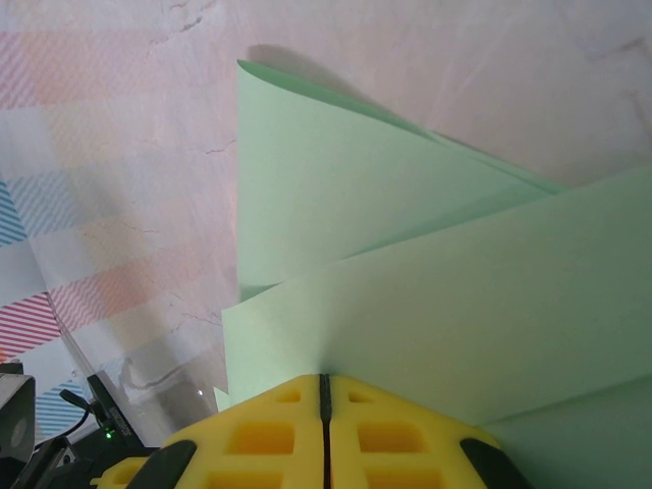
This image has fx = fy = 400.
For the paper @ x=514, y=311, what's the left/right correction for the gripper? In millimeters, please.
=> Right 25 mm.
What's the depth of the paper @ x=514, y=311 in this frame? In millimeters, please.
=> 54 mm.
